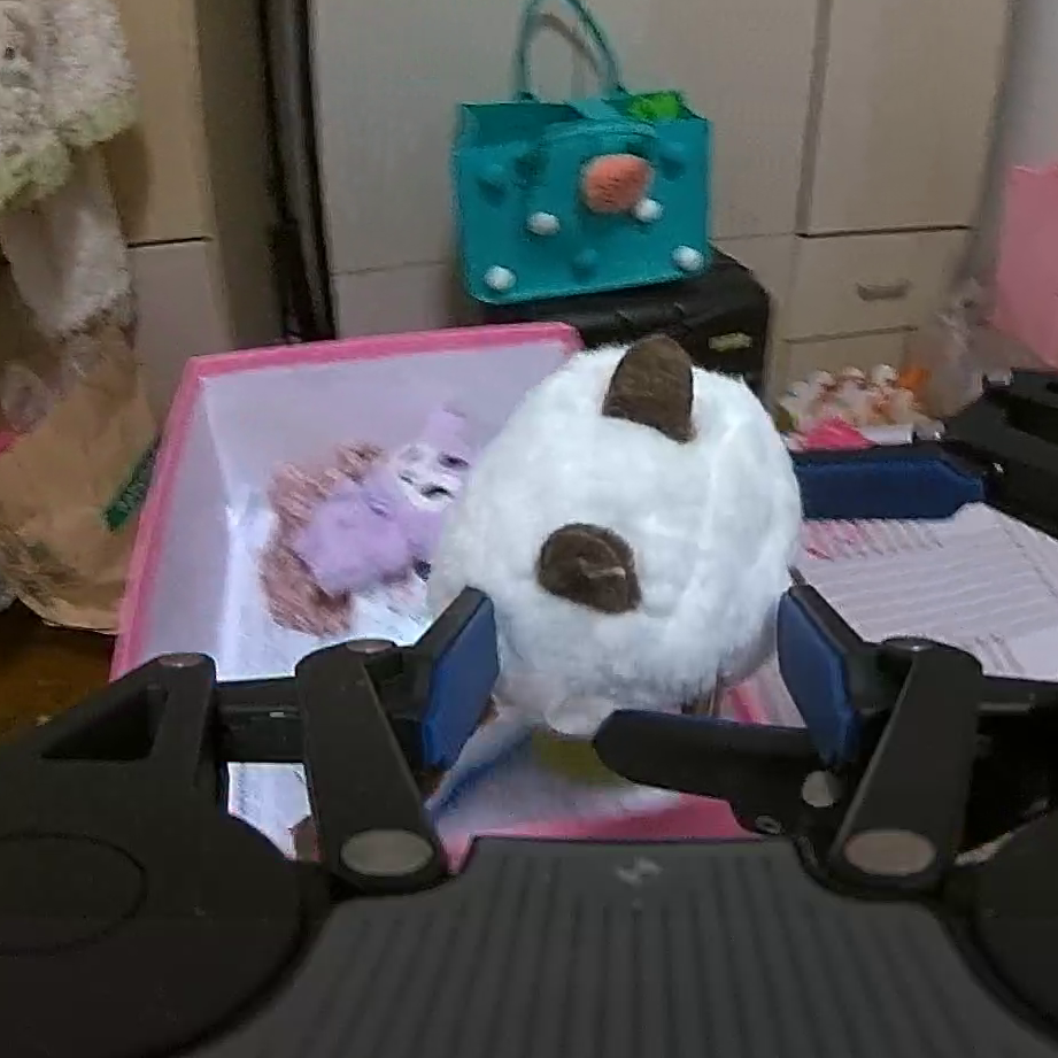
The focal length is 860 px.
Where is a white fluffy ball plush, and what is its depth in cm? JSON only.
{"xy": [619, 553], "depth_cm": 14.6}
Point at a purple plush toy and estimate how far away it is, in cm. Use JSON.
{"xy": [384, 518], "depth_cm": 38.6}
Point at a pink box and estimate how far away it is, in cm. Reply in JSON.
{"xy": [160, 524], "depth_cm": 31.6}
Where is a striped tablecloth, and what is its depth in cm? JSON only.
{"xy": [993, 581], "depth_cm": 45.8}
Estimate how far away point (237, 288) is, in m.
1.21
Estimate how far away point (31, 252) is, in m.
0.92
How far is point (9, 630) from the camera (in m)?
1.11
